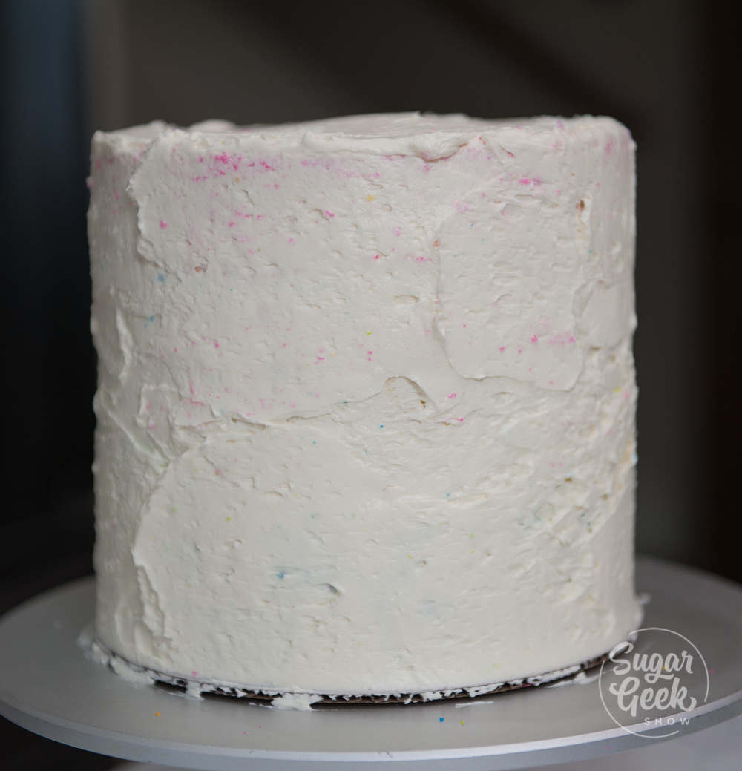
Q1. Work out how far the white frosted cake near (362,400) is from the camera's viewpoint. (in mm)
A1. approx. 478mm

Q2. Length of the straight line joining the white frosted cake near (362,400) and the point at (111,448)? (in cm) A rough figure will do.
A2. approx. 9cm

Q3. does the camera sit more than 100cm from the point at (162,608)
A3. no

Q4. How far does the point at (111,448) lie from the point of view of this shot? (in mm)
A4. approx. 518mm

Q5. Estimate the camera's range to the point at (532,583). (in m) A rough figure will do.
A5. approx. 0.50m

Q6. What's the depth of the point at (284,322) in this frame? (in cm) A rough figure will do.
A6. approx. 48cm

